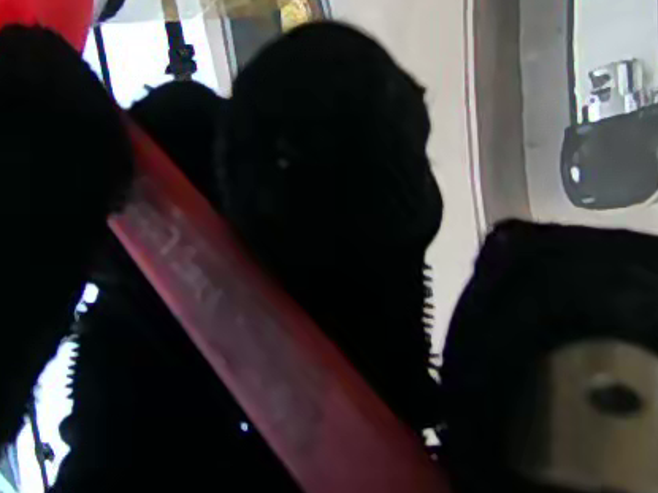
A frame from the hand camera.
**Question:** How far from the camera would you say the spot at (195,198) is? (Unit: cm)
**Answer:** Seen from the camera, the spot at (195,198) lies at a depth of 9.2cm.

**Question:** What's the z-distance of the spot at (623,249) from the camera? (Unit: cm)
**Answer:** The z-distance from the camera to the spot at (623,249) is 6.6cm.

**Question:** Looking at this photo, what's the depth of the spot at (531,148)? (Unit: cm)
**Answer:** Seen from the camera, the spot at (531,148) lies at a depth of 60.3cm.

**Question:** the camera and the spot at (498,313) more than 10cm apart? (yes/no)
**Answer:** No

**Question:** How far from the camera would you say the spot at (465,178) is? (Unit: cm)
**Answer:** The spot at (465,178) has a depth from the camera of 66.0cm.

**Question:** Which has more distance from the camera: the spot at (576,10) or the spot at (462,211)?
**Answer:** Looking at the spot at (462,211) and the spot at (576,10), the one further back is the spot at (462,211).

**Question:** Kindly provide the distance between the spot at (465,178) and the spot at (498,313). (Unit: cm)
**Answer:** Taking depth into account, the spot at (465,178) and the spot at (498,313) are 60.4cm apart.

